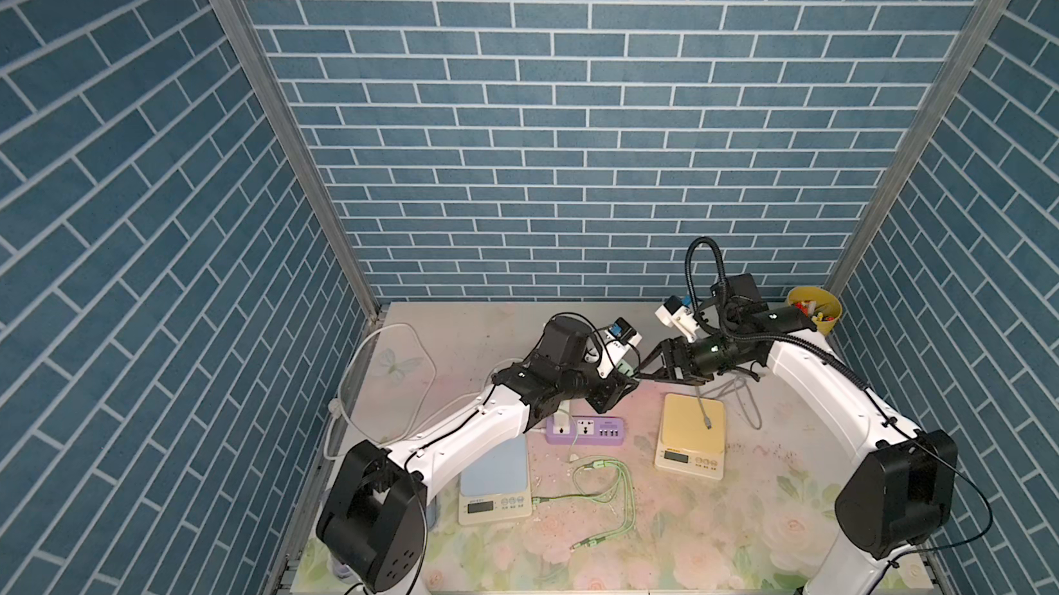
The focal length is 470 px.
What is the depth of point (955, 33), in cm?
79.6
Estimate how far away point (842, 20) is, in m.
0.776
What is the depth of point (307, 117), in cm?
89.0
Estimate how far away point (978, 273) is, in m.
0.788
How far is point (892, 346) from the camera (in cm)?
100.4
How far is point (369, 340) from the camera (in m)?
1.178
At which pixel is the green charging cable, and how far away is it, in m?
(621, 472), 0.932 m
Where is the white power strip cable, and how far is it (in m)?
(328, 430), 1.026 m
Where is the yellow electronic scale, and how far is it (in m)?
(685, 444), 0.994 m
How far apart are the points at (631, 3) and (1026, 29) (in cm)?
59.3
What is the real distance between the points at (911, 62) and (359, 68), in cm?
96.5
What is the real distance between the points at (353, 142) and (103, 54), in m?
0.394
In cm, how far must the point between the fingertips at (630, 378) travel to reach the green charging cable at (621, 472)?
21.4
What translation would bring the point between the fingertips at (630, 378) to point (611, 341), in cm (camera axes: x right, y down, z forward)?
-4.0, -6.4, -11.1
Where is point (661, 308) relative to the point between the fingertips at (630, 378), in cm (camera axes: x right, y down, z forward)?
4.8, -12.2, -3.8
